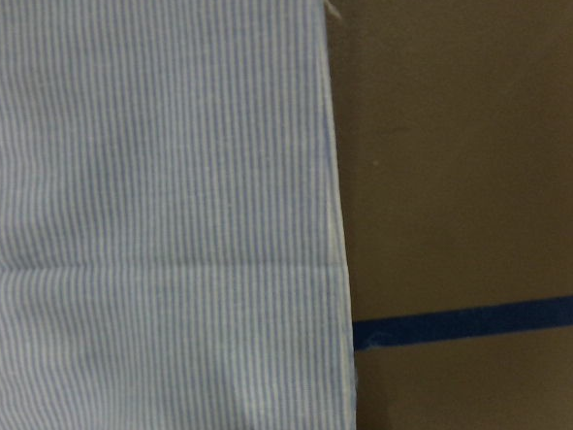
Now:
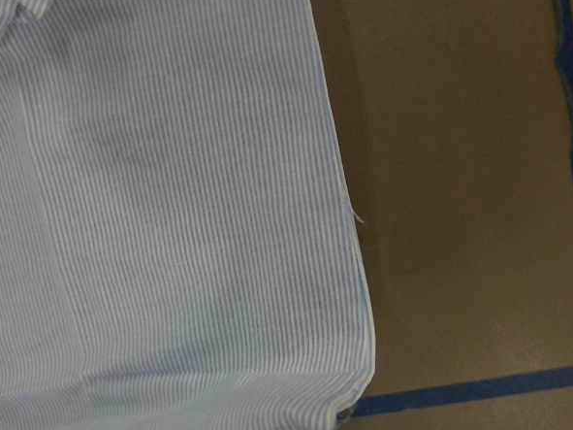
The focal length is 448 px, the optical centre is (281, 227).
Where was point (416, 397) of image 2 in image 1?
[390, 321]
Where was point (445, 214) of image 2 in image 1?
[458, 35]
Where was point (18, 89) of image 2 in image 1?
out of view
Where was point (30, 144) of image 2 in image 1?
out of view
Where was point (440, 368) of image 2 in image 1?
[429, 277]
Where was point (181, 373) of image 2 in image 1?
[33, 266]
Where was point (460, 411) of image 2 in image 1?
[451, 344]
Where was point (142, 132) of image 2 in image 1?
out of view
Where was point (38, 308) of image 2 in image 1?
out of view
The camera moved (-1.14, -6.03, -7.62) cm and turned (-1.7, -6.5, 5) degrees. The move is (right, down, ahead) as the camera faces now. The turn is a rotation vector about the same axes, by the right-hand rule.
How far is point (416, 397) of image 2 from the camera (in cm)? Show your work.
Match in image 1: (390, 321)
Lens distortion: small
Corrected for the turn = (390, 321) rotated by (1.7, 6.5, -5) degrees = (452, 298)
Shift in y = 298 - 397 = -99 px
Pixels from centre = 298 - 227 = 71 px
Depth = (focal length · move down - pixels from centre · move ahead) / shift = (448 · (-6.03) - 71 · (-7.62)) / (-99) = (-2701.44 - (-541.02)) / (-99) = -2160.42 / (-99) = 21.8 cm
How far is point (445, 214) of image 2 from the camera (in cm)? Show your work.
Match in image 1: (458, 35)
Lens distortion: small
Corrected for the turn = (458, 35) rotated by (1.7, 6.5, -5) degrees = (503, -10)
Shift in y = -10 - 214 = -224 px
Pixels from centre = -10 - 227 = -237 px
Depth = (focal length · move down - pixels from centre · move ahead) / shift = (448 · (-6.03) - (-237) · (-7.62)) / (-224) = (-2701.44 - 1805.94) / (-224) = -4507.38 / (-224) = 20.1 cm
